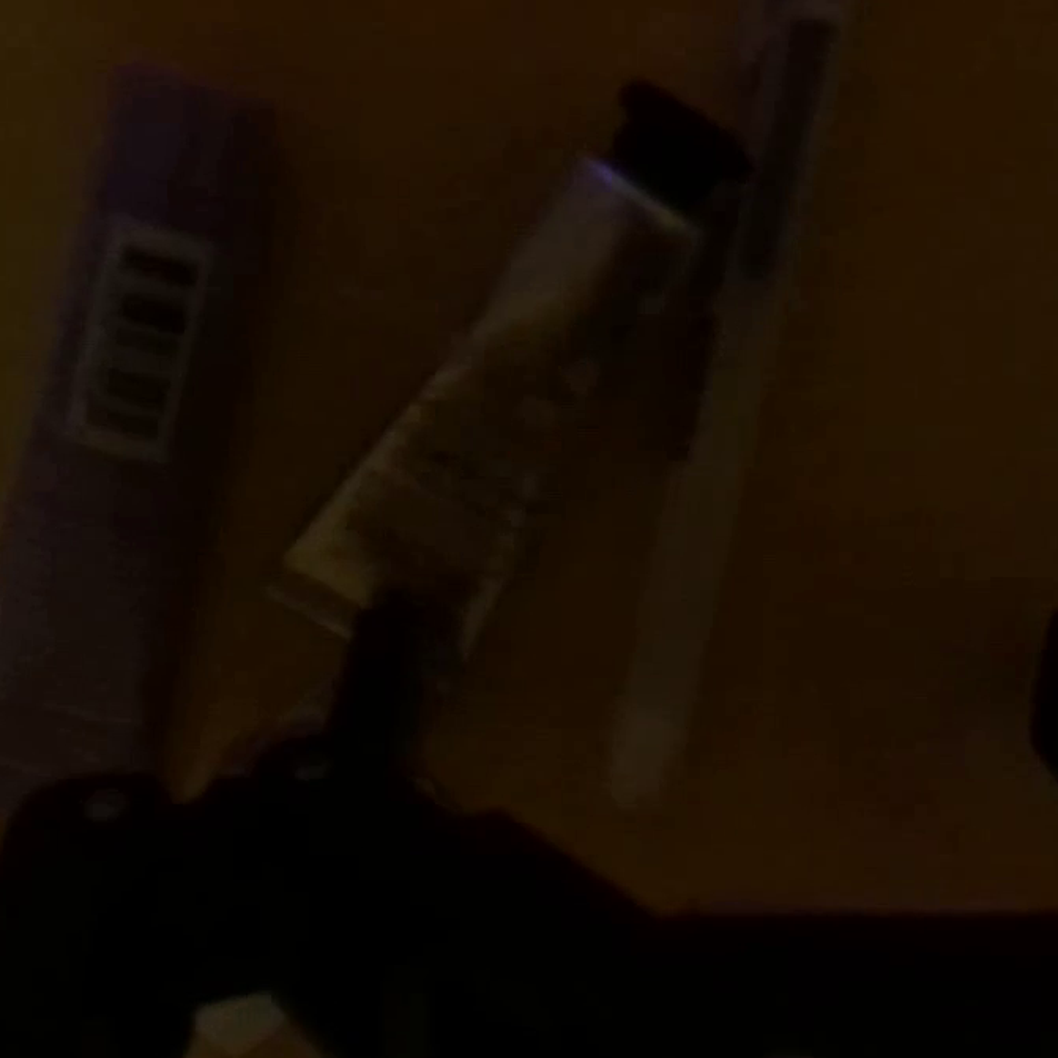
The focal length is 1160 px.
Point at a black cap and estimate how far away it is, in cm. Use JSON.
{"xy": [675, 150], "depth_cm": 13.3}
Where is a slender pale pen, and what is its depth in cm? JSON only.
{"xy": [795, 21], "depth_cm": 13.9}
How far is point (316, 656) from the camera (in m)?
0.15
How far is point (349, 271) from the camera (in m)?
0.14
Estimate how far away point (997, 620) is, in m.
0.16
